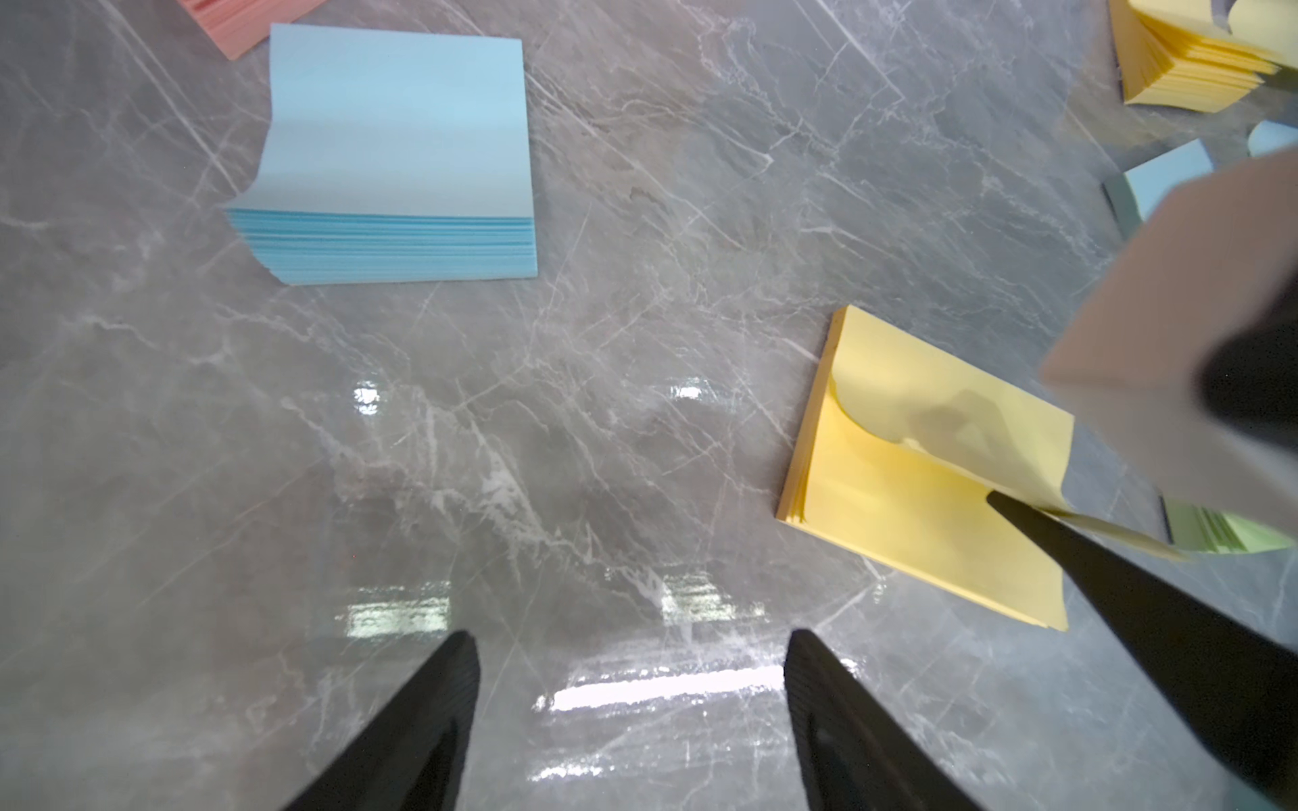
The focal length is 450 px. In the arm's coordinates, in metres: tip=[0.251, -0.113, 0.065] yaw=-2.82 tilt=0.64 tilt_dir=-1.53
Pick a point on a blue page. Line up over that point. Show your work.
Blue page: at (399, 119)
Spot straight below the gripper: (601, 590)
Gap right in the image ≈ -0.066 m
Gap up in the image ≈ 0.139 m
Image right, in the arm's axes = (cos(yaw), sin(yaw)) = (cos(-2.82), sin(-2.82)) = (-0.949, -0.316)
Image up, in the arm's axes = (-sin(yaw), cos(yaw)) = (0.316, -0.949)
Move = gap right × image right + gap up × image up = -0.066 × (-0.949, -0.316) + 0.139 × (0.316, -0.949) = (0.107, -0.111) m
New position = tip + move = (0.251, -0.113) + (0.107, -0.111) = (0.358, -0.224) m
Length of the move = √(0.107² + (-0.111)²) = 0.154 m
Lined up to begin with (within 0.02 m)? 0.154 ≥ 0.02, so no
